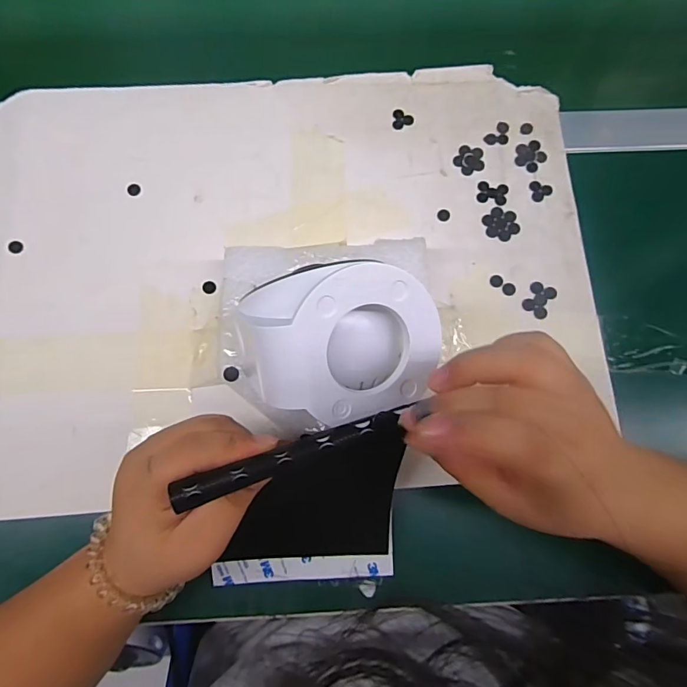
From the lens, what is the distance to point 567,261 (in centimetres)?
35.9

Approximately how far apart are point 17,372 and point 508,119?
17.64 inches

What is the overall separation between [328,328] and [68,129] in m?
0.326

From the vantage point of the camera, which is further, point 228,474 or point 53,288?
point 53,288

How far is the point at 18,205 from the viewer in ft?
1.183

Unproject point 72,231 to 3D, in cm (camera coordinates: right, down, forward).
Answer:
(-22.1, -9.1, 36.1)

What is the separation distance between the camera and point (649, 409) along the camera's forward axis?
1.113ft

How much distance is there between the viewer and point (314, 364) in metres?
0.214

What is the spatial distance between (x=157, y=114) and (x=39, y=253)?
0.495ft

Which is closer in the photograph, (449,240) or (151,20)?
(449,240)

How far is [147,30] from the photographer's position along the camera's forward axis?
38.75 inches

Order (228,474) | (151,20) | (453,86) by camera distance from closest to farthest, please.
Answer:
(228,474), (453,86), (151,20)

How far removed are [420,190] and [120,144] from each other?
25.6cm

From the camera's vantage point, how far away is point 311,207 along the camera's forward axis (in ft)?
1.199

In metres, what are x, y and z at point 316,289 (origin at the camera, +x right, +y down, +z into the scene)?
(-0.013, -0.025, 0.208)

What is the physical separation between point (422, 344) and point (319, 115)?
0.834ft

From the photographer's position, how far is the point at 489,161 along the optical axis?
37.9 centimetres

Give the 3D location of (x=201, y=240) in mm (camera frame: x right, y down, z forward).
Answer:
(-115, -83, 359)

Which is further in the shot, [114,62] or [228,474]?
[114,62]

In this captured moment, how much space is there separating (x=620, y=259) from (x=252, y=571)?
14.68 inches

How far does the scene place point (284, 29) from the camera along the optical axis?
1.087m

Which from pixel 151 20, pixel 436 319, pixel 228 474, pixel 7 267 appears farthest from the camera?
pixel 151 20

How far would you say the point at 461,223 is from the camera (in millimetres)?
366
